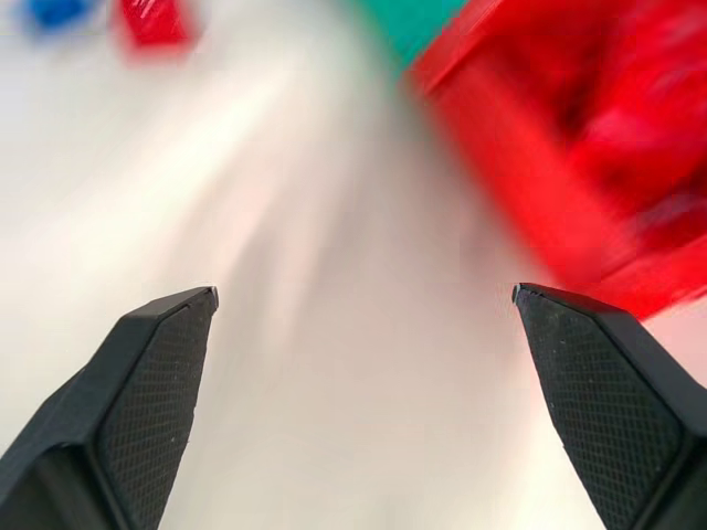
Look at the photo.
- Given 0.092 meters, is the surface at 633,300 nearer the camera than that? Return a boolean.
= false
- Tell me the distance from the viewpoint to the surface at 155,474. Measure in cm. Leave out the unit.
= 6.9
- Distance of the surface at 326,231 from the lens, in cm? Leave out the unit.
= 16.9
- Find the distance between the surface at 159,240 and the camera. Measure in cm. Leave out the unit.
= 16.6
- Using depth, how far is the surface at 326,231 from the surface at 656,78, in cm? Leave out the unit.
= 12.2
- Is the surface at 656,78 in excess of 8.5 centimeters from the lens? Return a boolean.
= true
